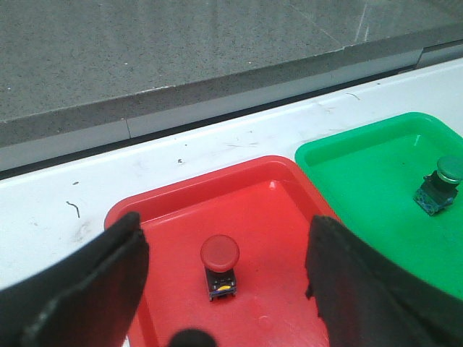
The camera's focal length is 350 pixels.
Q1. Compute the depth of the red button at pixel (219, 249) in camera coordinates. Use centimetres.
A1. That's 34.4 centimetres.

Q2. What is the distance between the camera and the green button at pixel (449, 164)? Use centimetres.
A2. Roughly 43.3 centimetres.

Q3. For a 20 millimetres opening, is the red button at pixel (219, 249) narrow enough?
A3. no

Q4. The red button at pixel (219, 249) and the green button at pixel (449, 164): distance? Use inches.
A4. The distance is about 11.8 inches.

